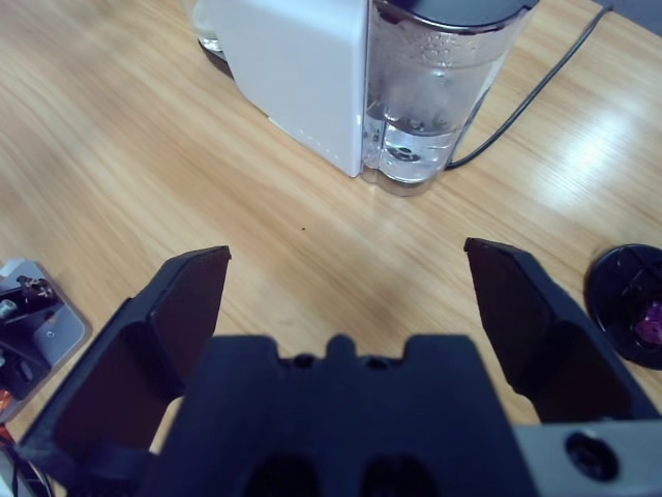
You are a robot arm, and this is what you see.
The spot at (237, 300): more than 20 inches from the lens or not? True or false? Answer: false
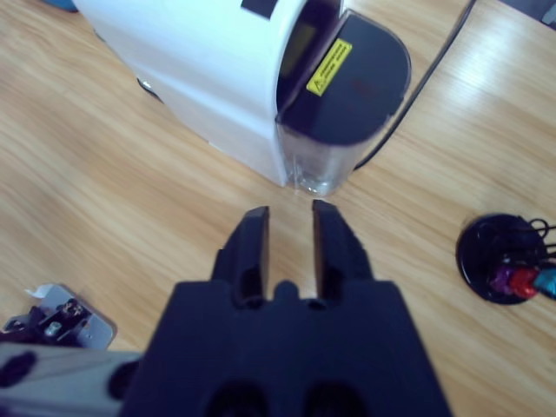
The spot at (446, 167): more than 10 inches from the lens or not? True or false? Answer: true
